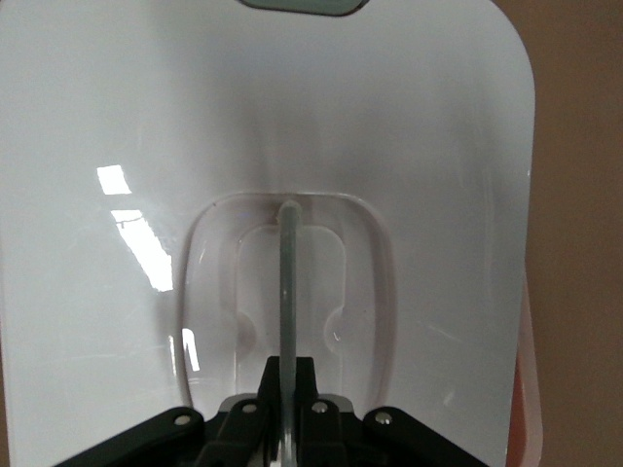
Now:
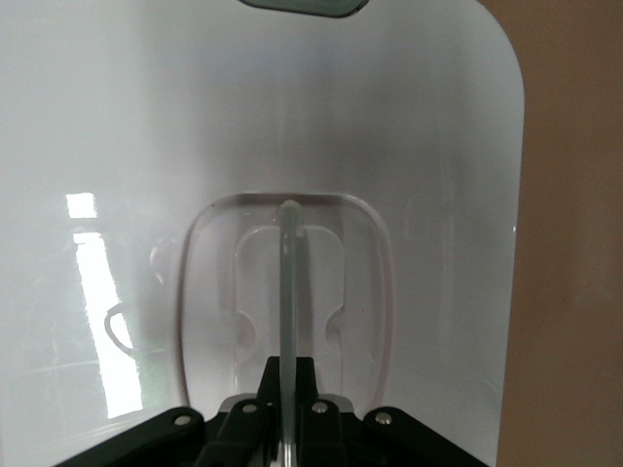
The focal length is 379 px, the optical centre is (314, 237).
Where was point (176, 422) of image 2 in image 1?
on the gripper
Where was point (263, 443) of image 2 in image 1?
on the gripper
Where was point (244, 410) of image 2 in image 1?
on the gripper
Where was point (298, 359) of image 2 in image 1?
on the gripper
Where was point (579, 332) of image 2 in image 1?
out of view
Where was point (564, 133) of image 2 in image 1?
[595, 121]
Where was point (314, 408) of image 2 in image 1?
on the gripper
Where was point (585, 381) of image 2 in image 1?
out of view
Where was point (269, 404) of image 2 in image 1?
on the gripper
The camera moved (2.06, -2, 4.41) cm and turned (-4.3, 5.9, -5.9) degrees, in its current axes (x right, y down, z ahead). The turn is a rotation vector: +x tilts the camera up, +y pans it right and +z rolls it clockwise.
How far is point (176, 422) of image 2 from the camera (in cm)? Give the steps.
Same point in image 1: it moves with the camera, so can't triangulate
Depth ≈ 10.7 cm
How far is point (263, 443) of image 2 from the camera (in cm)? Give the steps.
Same point in image 1: it moves with the camera, so can't triangulate
Depth ≈ 10.8 cm
